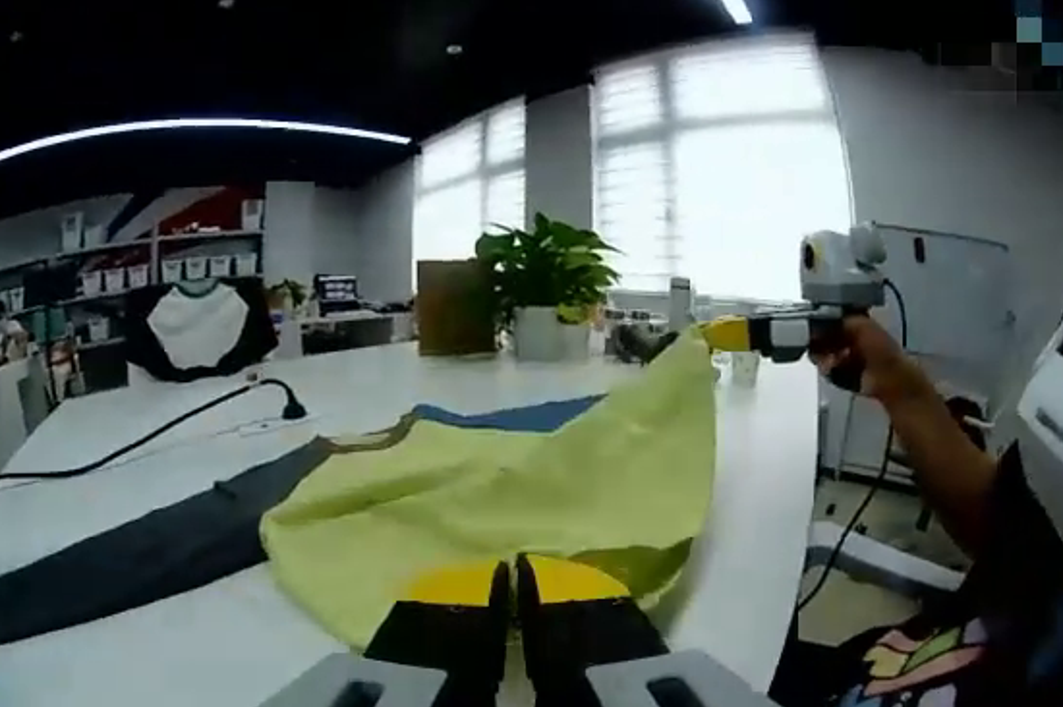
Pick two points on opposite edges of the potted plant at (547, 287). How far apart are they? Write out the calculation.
Physical span ≈ 31.3 cm
Opposite edges: (492, 304), (611, 268)
Span in the image = √((611 - 492)² + (304 - 268)²) = 124 px
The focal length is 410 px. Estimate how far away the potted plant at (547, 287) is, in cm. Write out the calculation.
Distance = focal length × physical span / span in the image = 410 × 31.3 / 124 = 103.5 cm
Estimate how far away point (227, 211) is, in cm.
373.9
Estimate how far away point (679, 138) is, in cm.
214.0
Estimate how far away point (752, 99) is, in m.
1.726
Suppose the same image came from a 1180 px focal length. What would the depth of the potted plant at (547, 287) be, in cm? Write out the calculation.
Distance = focal length × physical span / span in the image = 1180 × 31.3 / 124 = 297.9 cm
